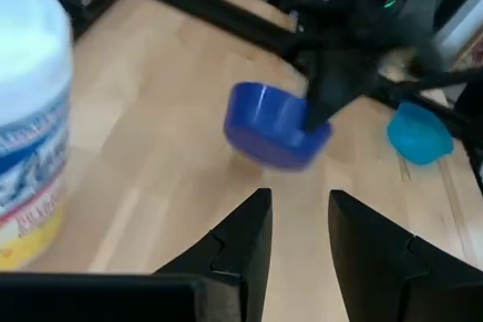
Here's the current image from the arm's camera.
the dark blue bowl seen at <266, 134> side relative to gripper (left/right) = left
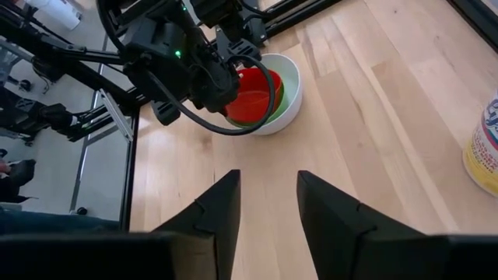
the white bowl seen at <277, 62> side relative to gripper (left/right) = right
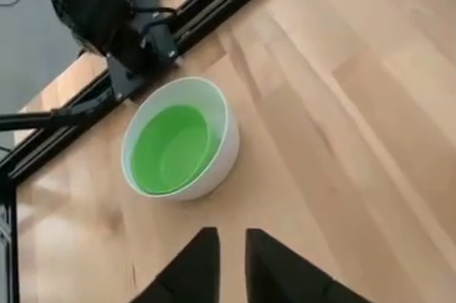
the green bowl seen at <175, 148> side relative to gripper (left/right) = left
